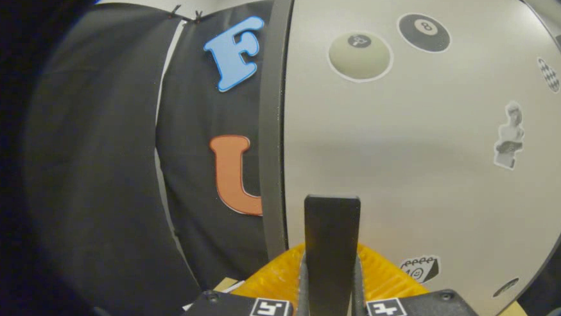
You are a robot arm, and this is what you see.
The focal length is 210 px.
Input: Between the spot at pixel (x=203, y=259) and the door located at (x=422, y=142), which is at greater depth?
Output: The spot at pixel (x=203, y=259)
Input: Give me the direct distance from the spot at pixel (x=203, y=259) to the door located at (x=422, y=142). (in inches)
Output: 35.6 in
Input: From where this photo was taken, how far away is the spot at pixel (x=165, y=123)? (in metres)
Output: 0.728 m
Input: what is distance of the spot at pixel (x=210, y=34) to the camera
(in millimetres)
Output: 710 mm
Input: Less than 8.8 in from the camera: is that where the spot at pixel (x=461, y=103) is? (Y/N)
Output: Y
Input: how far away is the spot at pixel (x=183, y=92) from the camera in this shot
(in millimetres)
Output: 718 mm
